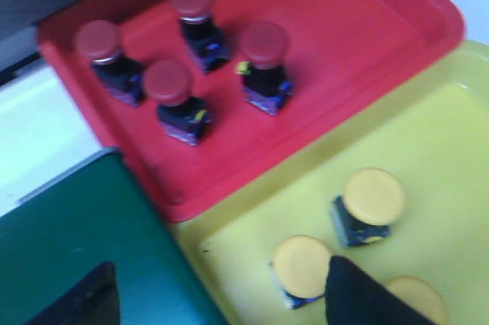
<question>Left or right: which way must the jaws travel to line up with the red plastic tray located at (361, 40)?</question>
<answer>right</answer>
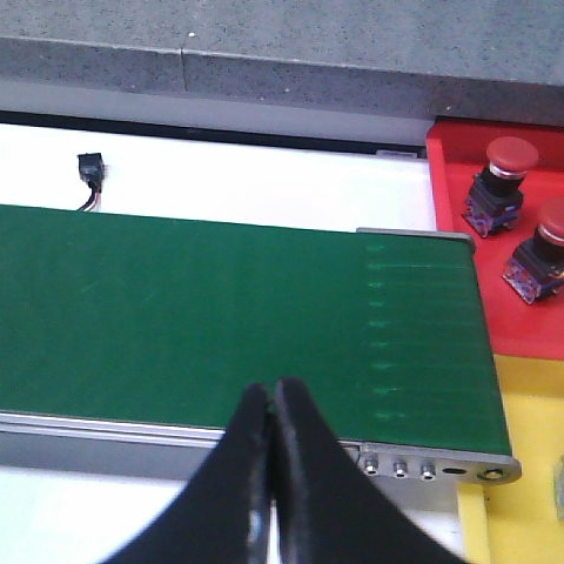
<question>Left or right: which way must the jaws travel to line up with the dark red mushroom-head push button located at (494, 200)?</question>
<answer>right</answer>
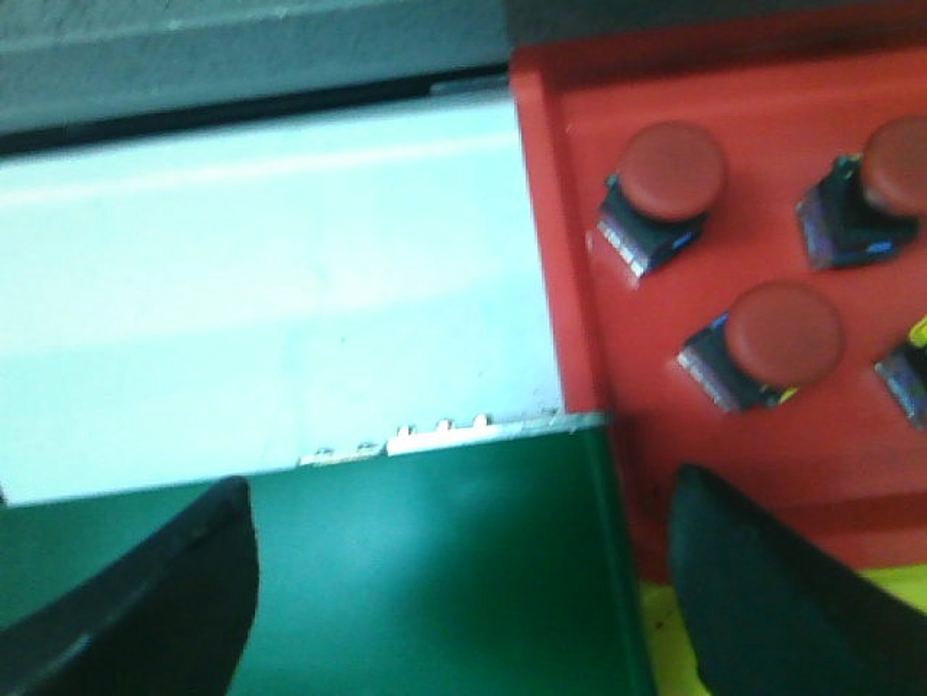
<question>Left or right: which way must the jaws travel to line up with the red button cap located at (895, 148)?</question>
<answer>right</answer>
